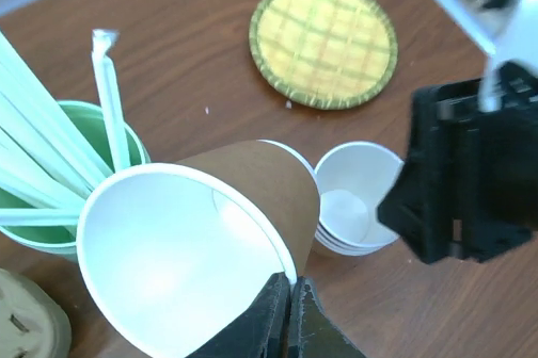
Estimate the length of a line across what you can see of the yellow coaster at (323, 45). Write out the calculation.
Real span ~ 18.1 cm
Opposite edges: (249, 43), (397, 43)
Span in the image = 397 - 249 = 148 px
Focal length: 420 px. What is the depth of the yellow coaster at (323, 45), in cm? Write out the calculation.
Depth = focal length * real span / span in the image = 420 * 18.1 / 148 = 51.4 cm
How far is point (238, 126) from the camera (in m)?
0.469
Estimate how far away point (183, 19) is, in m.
0.493
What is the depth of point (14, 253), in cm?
39.8
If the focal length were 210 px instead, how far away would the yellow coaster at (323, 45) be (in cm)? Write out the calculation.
Depth = focal length * real span / span in the image = 210 * 18.1 / 148 = 25.7 cm
